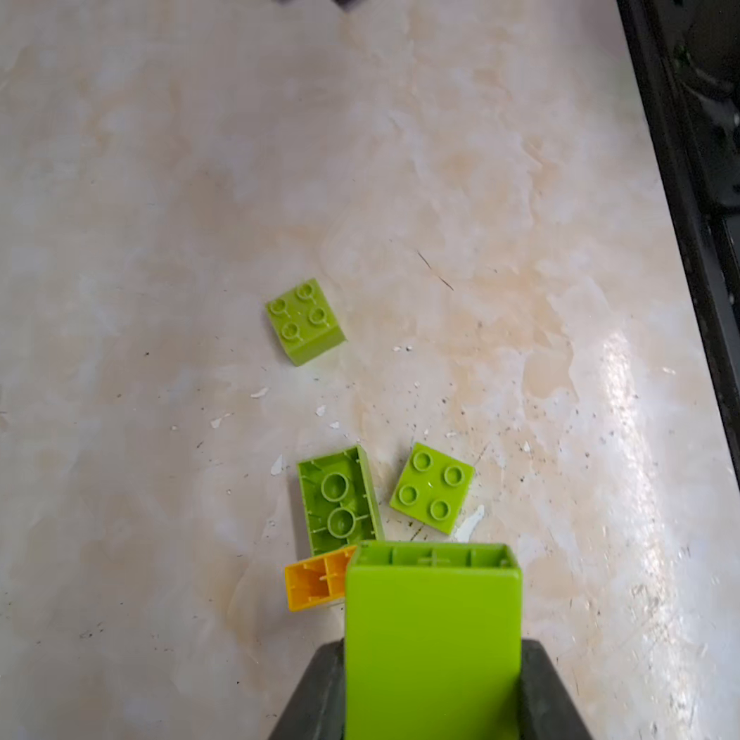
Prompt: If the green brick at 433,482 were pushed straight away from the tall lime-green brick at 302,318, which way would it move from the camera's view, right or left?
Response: right

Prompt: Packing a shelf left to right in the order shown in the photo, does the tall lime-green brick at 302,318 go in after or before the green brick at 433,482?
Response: before

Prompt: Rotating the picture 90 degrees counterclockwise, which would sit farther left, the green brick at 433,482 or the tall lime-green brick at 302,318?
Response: the tall lime-green brick

